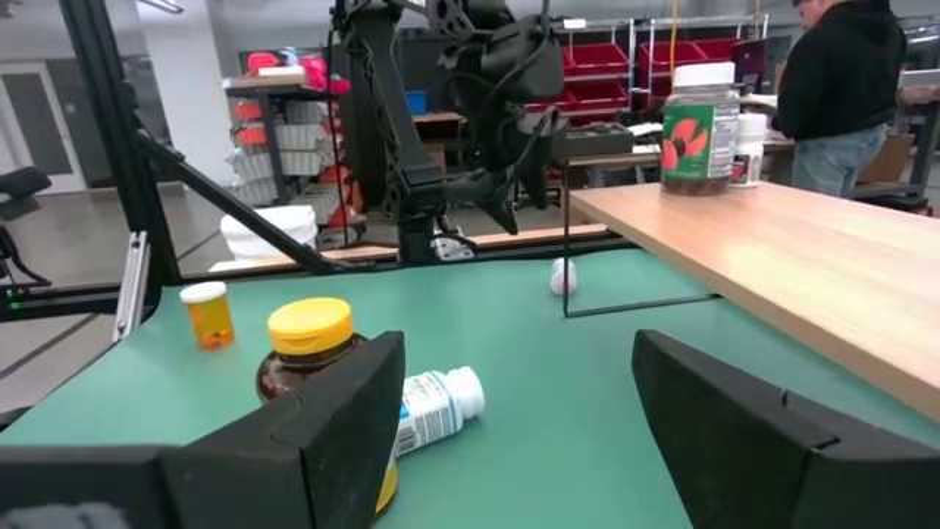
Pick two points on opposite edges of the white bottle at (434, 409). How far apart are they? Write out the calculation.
Real size: about 5.1 cm
Endpoints: (420, 374), (445, 437)
Size in the image = sqrt((445 - 420)^2 + (437 - 374)^2) = 68 px
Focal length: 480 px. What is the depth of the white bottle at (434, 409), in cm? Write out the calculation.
Depth = focal length * real size / size in the image = 480 * 5.1 / 68 = 36.0 cm
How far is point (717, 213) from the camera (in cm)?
38.2
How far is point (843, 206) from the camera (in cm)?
37.9
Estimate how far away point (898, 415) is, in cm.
36.2
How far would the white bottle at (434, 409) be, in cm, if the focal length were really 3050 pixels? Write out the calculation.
Depth = focal length * real size / size in the image = 3050 * 5.1 / 68 = 228.7 cm
